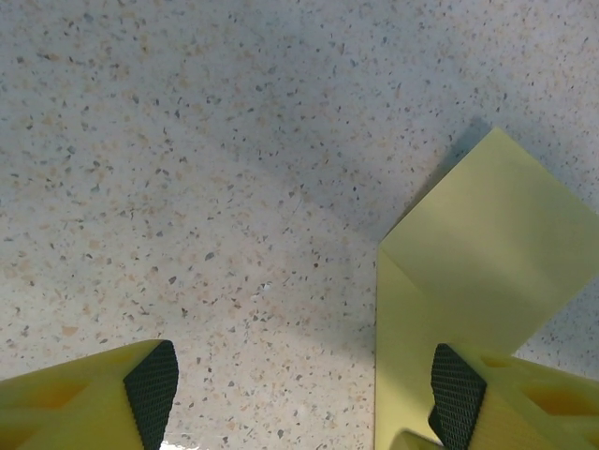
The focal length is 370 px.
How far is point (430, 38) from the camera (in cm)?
21.4
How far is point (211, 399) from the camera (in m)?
0.168
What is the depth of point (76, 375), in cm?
7.1
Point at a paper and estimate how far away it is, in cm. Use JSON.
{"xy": [498, 247], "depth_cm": 21.1}
